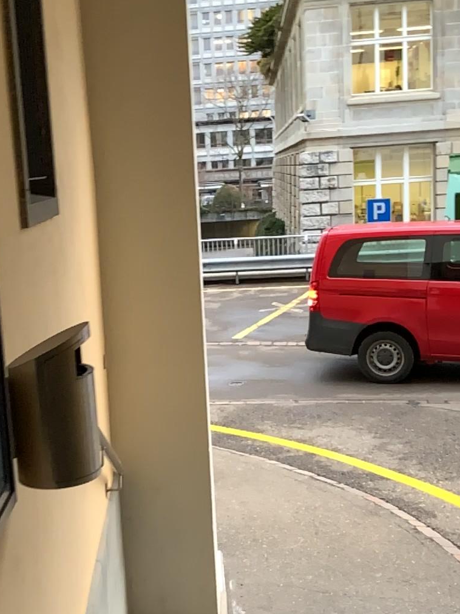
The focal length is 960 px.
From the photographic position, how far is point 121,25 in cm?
426

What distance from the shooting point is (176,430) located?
15.0ft

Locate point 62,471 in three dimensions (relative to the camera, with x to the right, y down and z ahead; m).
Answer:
(-0.35, 0.35, 2.01)

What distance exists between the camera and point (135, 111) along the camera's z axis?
431cm

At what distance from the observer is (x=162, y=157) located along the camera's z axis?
171 inches

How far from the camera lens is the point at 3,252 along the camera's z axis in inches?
84.8

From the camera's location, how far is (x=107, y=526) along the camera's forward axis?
3577 millimetres

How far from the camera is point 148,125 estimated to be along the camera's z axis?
14.2 feet

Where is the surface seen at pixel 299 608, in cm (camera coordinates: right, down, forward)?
(33, 146, 471)

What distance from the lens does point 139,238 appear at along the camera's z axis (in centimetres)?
438

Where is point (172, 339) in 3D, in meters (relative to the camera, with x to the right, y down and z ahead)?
(-0.27, 0.15, 4.47)

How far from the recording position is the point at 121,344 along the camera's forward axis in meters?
4.41
